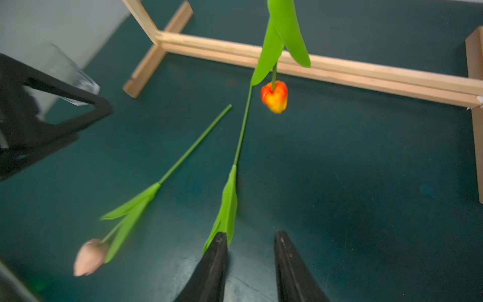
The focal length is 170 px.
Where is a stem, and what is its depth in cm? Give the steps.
Location: (229, 107)
Edges: (159, 183), (231, 105)
Span in the image = √((231 - 159)² + (183 - 105)²) = 106 px
Actual span ≈ 19.0 cm
Distance = focal length × actual span / span in the image = 170 × 19.0 / 106 = 30.5 cm
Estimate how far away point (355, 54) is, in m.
0.34
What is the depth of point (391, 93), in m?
0.29
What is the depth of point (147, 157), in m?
0.33
